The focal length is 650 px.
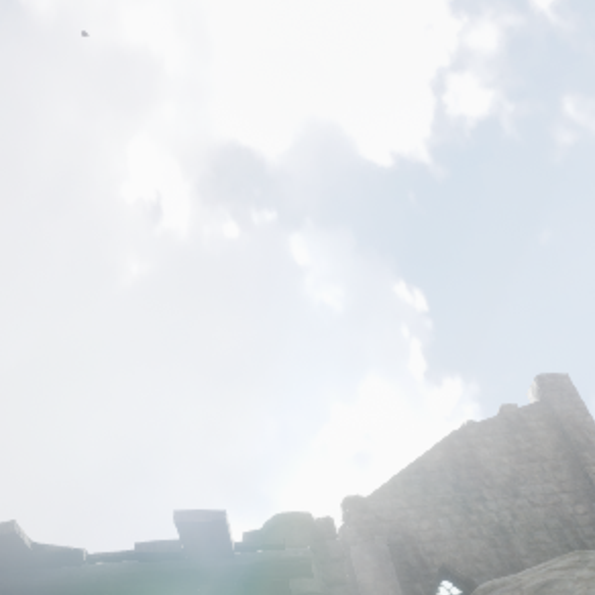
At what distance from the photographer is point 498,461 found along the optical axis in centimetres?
2585

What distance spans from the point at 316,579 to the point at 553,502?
63.3 feet

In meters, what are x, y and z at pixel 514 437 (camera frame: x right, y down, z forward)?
(8.47, 5.84, 26.77)

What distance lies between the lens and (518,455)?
26.1 metres

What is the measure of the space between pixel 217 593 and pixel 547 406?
82.9 ft

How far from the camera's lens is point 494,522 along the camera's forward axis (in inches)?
937

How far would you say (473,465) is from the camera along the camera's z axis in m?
25.6

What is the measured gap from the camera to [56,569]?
472 centimetres

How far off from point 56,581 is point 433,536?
20702 millimetres

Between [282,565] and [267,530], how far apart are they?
4.02 metres

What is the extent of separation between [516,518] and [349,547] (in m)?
6.27

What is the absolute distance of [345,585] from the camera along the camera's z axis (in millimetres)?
8194

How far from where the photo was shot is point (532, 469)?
25.7m

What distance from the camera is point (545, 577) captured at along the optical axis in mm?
17657

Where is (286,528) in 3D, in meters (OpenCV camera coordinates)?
(-0.16, 3.19, 8.51)

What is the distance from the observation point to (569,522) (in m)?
24.0

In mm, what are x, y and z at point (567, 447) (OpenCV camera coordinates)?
(10378, 6153, 26529)
